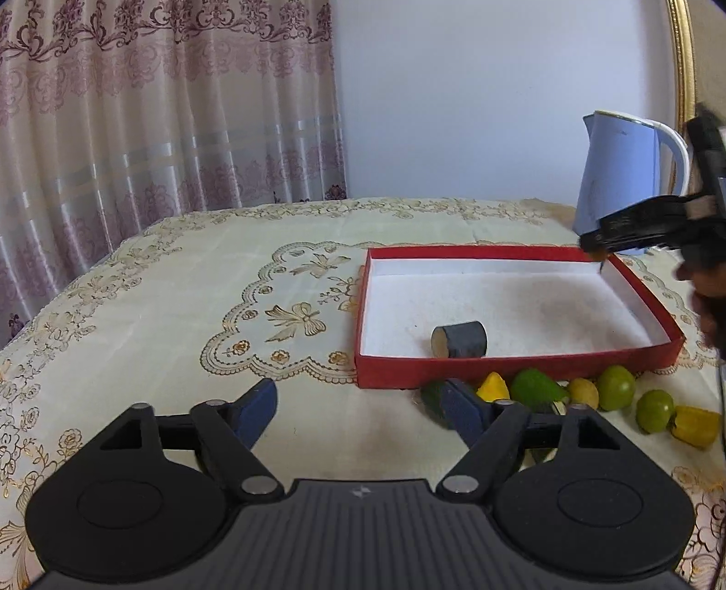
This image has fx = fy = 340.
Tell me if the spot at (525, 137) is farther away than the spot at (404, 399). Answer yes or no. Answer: yes
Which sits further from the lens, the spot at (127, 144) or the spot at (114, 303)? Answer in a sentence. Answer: The more distant is the spot at (127, 144).
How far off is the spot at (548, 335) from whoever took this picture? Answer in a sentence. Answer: The spot at (548, 335) sits about 292 mm away.
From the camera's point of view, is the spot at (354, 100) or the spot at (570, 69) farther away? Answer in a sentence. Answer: It's the spot at (354, 100).
